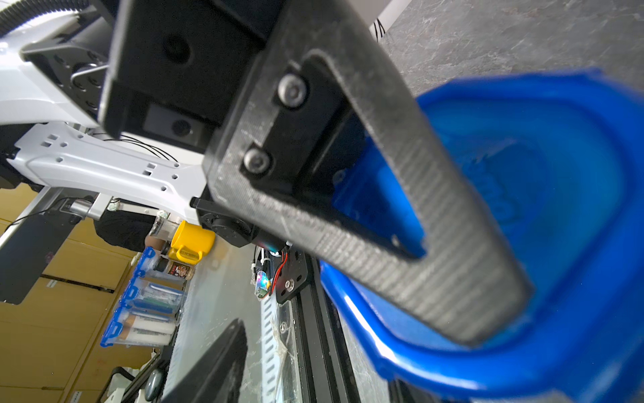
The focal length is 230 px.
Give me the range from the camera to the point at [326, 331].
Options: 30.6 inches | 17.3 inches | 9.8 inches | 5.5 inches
9.8 inches
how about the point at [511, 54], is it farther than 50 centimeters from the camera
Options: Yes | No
No
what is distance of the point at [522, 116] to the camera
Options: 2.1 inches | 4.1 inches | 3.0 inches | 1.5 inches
2.1 inches
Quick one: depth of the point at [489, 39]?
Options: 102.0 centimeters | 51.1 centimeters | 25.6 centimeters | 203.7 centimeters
25.6 centimeters
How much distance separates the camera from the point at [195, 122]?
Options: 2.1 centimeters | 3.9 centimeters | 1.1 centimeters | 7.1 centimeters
7.1 centimeters
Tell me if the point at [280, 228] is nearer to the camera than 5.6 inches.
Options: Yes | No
Yes
